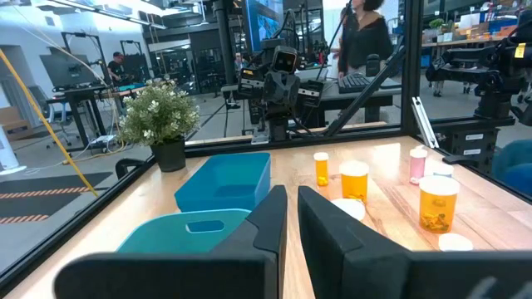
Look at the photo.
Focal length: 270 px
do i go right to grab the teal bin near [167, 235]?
No.
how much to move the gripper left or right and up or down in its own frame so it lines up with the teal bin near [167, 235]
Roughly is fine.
13 centimeters to the left, then 15 centimeters down.
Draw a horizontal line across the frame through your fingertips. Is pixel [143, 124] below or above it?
Above.
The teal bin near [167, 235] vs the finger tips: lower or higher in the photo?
Lower.
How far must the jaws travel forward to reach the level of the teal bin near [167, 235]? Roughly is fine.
Approx. 17 centimeters.
